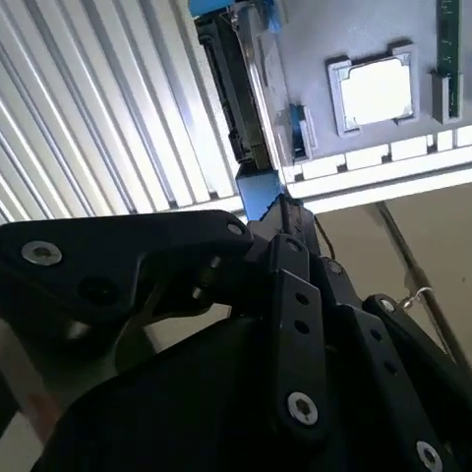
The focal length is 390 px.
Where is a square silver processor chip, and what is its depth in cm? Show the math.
Position in the image: (371, 92)
Endpoints: (333, 99), (411, 90)
Apparent span = sqrt((411 - 333)^2 + (99 - 90)^2) = 79 px
Actual span: about 5.9 cm
Depth = focal length * actual span / apparent span = 390 * 5.9 / 79 = 29.1 cm
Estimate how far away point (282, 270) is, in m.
0.101
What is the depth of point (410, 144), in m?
0.334
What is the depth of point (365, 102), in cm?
29.5
